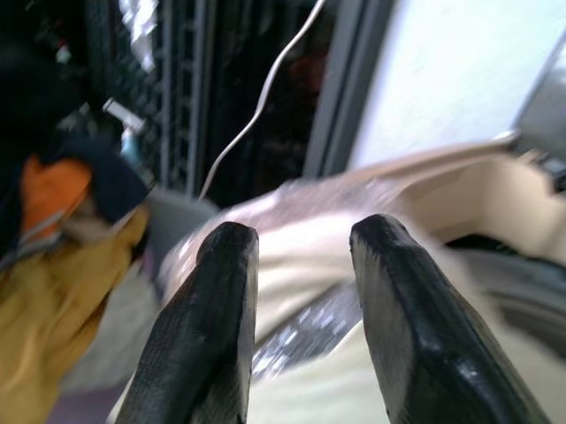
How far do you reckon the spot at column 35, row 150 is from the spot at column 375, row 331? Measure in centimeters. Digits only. 38.2
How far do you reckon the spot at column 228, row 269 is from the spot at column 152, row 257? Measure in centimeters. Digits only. 47.1
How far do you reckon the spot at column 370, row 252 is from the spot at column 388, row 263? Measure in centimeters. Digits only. 1.0
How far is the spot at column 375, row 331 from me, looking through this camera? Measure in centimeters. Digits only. 8.3
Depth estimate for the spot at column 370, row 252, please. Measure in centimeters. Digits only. 8.2
